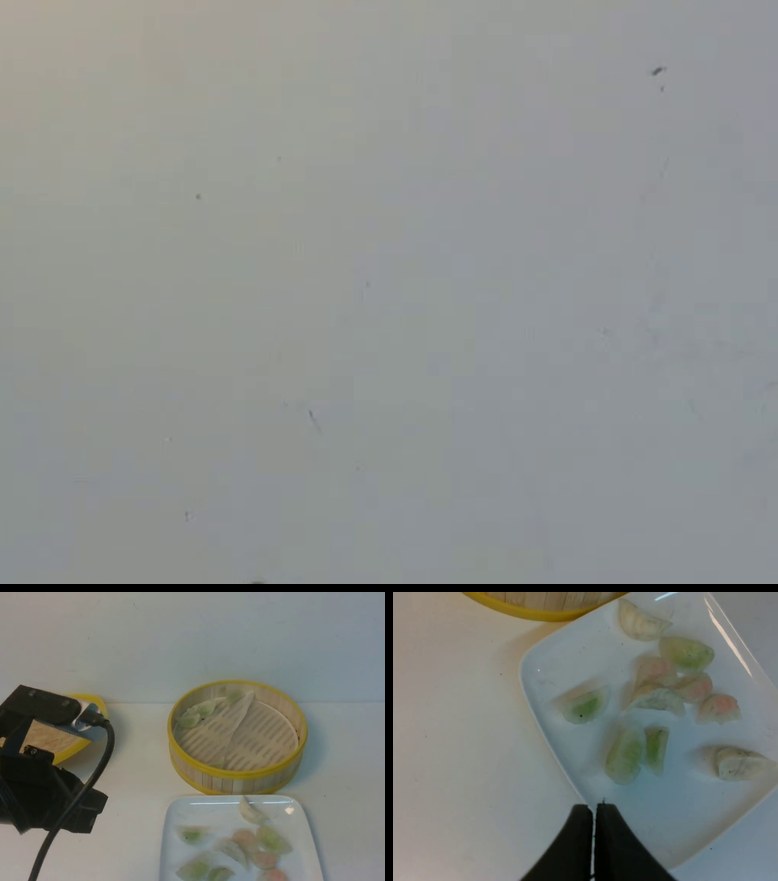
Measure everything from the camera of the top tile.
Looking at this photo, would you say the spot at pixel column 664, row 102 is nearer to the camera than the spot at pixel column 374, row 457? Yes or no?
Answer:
yes
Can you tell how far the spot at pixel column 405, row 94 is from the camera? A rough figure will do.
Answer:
680 mm, roughly.
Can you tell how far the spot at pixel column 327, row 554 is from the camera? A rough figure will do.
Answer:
759 mm.
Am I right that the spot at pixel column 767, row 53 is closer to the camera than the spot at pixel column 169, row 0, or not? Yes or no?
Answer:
yes
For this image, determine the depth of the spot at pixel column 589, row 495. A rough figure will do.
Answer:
It's 674 mm away.
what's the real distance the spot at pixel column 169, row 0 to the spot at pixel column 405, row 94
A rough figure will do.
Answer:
roughly 150 mm
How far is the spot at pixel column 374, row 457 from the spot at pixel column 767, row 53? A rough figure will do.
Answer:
That's roughly 277 mm.
